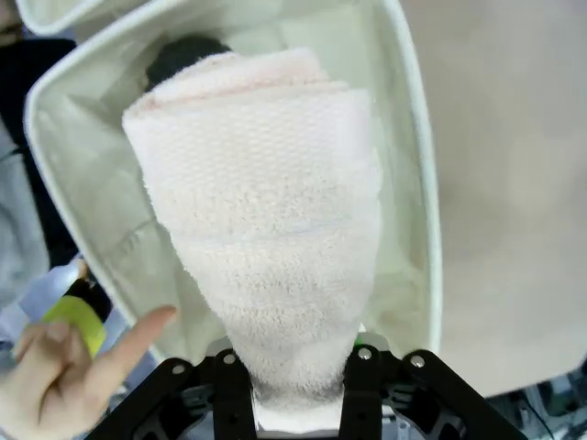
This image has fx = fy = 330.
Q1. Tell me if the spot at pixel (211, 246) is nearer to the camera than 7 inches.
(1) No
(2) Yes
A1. 2

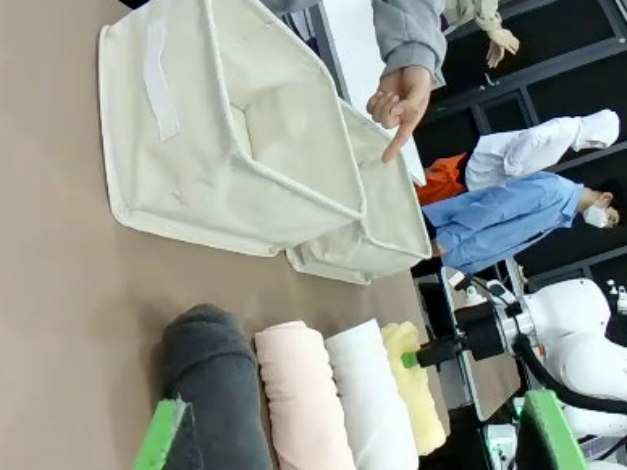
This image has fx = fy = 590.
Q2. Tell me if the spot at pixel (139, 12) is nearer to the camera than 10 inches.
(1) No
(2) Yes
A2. 1

